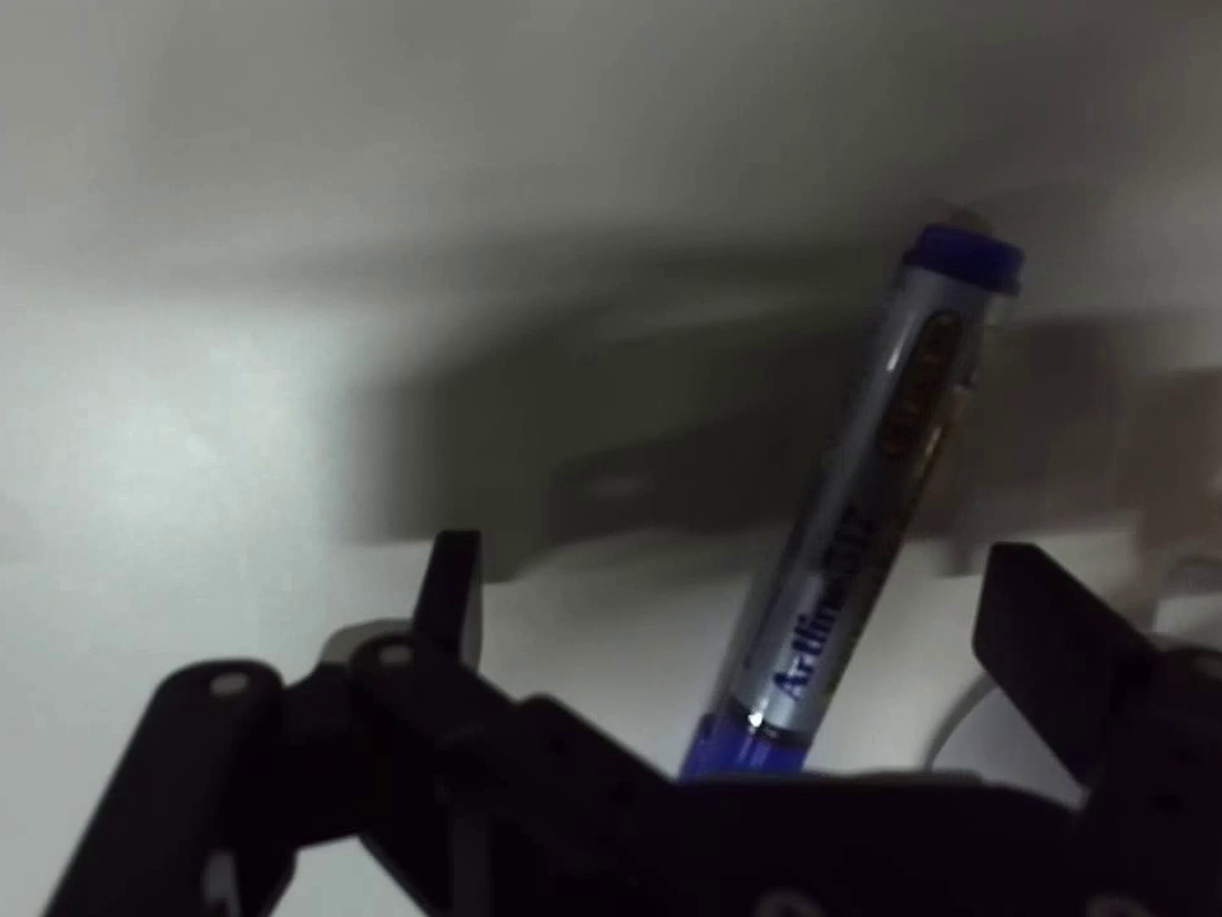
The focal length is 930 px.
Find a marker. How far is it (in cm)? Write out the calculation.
Position in the image: (814, 596)
Endpoints: (809, 495), (901, 537)
Size in the image = √((901 - 809)² + (537 - 495)²) = 101 px
True size ≈ 1.7 cm
Depth = focal length × true size / size in the image = 930 × 1.7 / 101 = 15.7 cm
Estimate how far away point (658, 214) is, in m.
0.156
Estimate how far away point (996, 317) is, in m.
0.152
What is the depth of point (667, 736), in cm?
18.6
